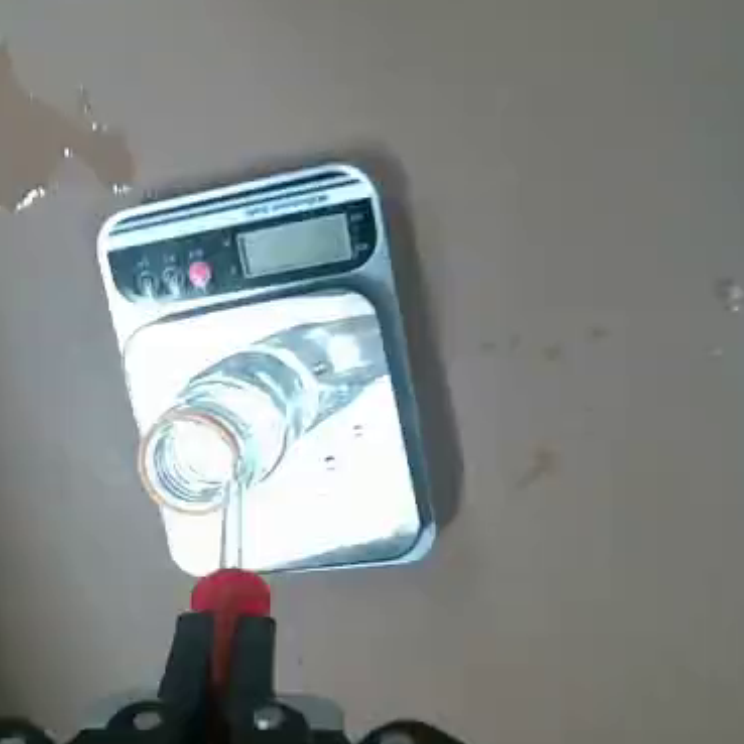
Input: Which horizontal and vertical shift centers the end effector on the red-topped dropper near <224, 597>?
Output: left by 1mm / up by 9mm
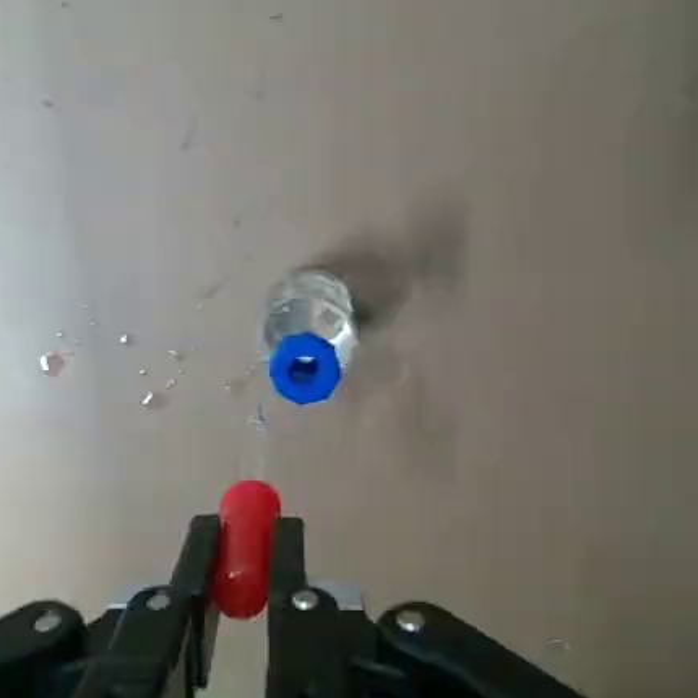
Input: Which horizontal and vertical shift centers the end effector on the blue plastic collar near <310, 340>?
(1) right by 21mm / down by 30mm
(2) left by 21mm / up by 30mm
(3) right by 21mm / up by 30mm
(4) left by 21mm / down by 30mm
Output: 3
